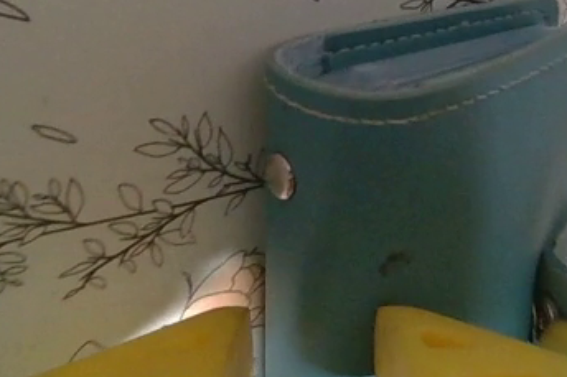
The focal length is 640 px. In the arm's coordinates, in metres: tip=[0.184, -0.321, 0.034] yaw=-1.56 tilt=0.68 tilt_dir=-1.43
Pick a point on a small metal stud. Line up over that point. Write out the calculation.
Small metal stud: pixel (280, 177)
Spot straight below the gripper: (319, 334)
Error right in the picture ≈ -0.001 m
Error up in the picture ≈ 0.024 m
Picture right, in the arm's axes = (cos(yaw), sin(yaw)) = (cos(-1.56), sin(-1.56)) = (0.011, -1.000)
Picture up, in the arm's axes = (-sin(yaw), cos(yaw)) = (1.000, 0.011)
Move = error right × picture right + error up × picture up = -0.001 × (0.011, -1.000) + 0.024 × (1.000, 0.011) = (0.024, 0.001) m
Goal = tip + move = (0.184, -0.321) + (0.024, 0.001) = (0.208, -0.320) m
Length of the move = √(0.024² + 0.001²) = 0.024 m
Lined up to begin with (within 0.02 m)? 0.024 ≥ 0.02, so no
